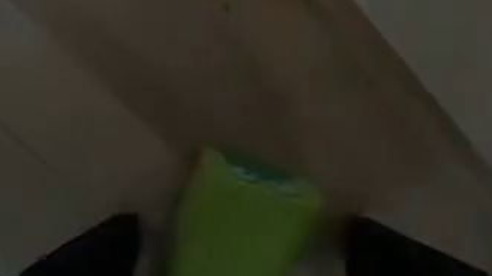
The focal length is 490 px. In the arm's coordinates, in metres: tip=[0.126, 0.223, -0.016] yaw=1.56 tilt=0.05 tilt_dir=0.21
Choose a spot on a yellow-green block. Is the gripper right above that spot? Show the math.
Yellow-green block: at (228, 273)
Going straight down, the gripper lands at: (241, 230)
Error right in the image ≈ -0.005 m
Error up in the image ≈ 0.005 m (measured parallel to the ground, though from here the point appears below the landing spot)
Image right, in the arm's axes = (cos(yaw), sin(yaw)) = (cos(1.56), sin(1.56)) = (0.011, 1.000)
Image up, in the arm's axes = (-sin(yaw), cos(yaw)) = (-1.000, 0.011)
Move = error right · image right + error up · image up = -0.005 · (0.011, 1.000) + 0.005 · (-1.000, 0.011) = (-0.005, -0.005) m
Goal = tip + move = (0.126, 0.223) + (-0.005, -0.005) = (0.121, 0.218) m
Length of the move = √((-0.005)² + (-0.005)²) = 0.007 m
Lined up (within 0.02 m)? 0.007 < 0.02, so yes
